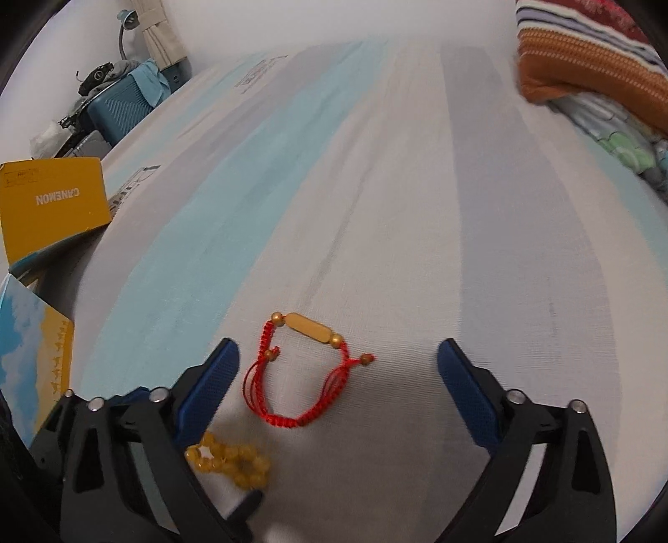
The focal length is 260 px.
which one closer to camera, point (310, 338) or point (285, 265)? point (310, 338)
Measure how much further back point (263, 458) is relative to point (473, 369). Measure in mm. 22mm
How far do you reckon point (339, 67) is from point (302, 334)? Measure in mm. 624mm
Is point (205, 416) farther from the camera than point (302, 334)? no
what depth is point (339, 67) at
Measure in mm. 476mm
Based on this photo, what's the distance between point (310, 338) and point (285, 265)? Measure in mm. 60mm
